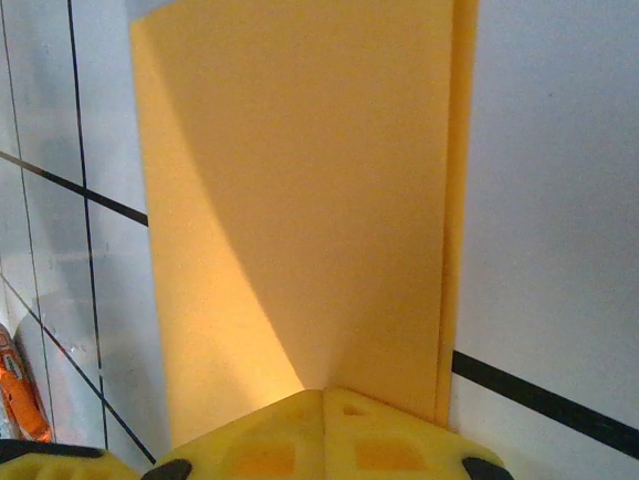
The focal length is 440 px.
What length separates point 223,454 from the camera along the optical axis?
65mm

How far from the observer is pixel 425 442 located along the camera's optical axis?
0.219 ft

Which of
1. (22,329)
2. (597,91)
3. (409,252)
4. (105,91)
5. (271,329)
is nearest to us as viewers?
(597,91)

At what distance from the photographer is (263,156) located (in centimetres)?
9.3

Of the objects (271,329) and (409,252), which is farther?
(271,329)

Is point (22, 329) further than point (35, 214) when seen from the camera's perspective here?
Yes

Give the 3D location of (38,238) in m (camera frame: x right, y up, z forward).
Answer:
(-0.155, 0.001, 0.237)

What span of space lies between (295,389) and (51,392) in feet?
0.84

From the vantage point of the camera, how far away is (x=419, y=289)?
72 millimetres

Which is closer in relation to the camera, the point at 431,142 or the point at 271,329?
the point at 431,142

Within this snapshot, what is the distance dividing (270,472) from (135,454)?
145 mm

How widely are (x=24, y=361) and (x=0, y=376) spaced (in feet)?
0.09

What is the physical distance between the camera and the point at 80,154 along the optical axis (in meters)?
0.17

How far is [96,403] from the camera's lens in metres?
0.21

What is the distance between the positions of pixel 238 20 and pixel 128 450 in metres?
0.18

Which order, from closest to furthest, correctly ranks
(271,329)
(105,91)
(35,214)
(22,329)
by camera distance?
1. (271,329)
2. (105,91)
3. (35,214)
4. (22,329)

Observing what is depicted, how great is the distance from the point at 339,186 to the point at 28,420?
1.071 ft

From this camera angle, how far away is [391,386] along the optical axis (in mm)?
79

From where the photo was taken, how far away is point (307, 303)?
3.58 inches

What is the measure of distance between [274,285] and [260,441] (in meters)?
0.04

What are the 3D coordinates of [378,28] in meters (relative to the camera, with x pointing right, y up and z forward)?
(0.009, 0.033, 0.069)

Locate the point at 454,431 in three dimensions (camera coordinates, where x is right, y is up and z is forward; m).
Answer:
(0.023, -0.032, 0.072)

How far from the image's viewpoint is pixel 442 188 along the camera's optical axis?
0.07m
